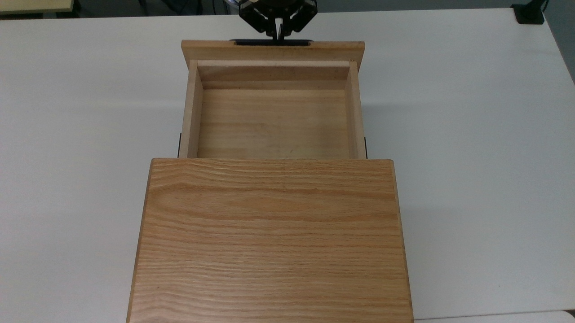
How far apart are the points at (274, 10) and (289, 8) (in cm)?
2.6
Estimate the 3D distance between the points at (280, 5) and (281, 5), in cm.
0.2
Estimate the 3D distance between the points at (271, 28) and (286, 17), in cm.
4.2
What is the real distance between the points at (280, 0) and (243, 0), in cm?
9.1
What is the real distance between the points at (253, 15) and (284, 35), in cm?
6.9
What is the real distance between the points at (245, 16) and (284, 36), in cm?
8.4
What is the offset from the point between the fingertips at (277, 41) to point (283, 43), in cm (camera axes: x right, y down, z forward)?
1.0, 0.7, -1.1
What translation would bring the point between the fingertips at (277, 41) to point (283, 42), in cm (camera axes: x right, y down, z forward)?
1.1, 0.6, -1.5
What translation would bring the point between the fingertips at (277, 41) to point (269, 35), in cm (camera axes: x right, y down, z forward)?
-1.4, -0.3, -2.9
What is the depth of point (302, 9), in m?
0.656
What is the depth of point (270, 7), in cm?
63.1
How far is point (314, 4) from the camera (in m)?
0.652
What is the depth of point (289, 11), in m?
0.639
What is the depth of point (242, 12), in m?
0.644
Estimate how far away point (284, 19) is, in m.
0.659
